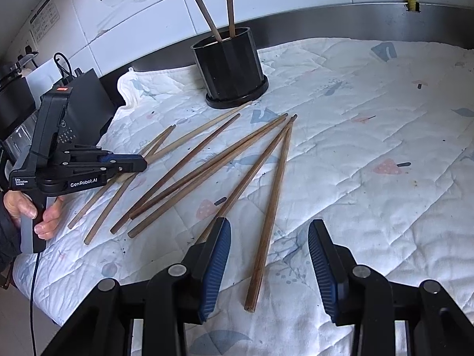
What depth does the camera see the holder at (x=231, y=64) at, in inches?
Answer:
14 inches
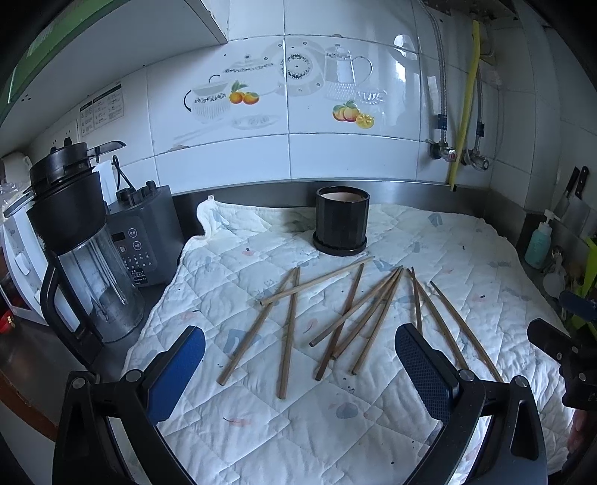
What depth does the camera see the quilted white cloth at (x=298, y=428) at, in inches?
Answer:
7 inches
